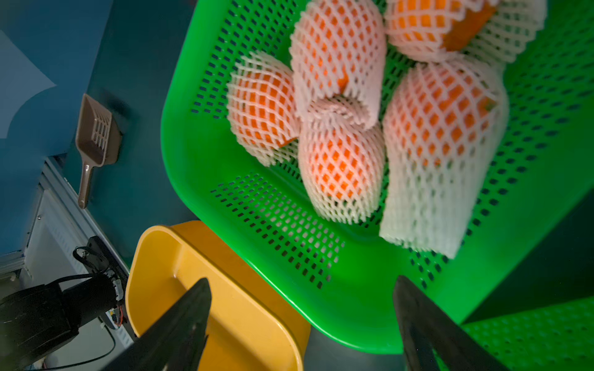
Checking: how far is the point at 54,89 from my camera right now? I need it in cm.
It's roughly 39.8 centimetres from the lens.
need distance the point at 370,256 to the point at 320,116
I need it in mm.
They're about 129 millimetres apart.
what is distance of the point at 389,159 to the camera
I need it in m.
It's 0.161 metres away.
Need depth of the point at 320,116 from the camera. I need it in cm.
Estimated at 16.6 centimetres.
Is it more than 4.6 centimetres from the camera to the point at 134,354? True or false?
True
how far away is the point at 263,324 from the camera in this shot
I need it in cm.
The camera is 28.7 centimetres from the point at 263,324.
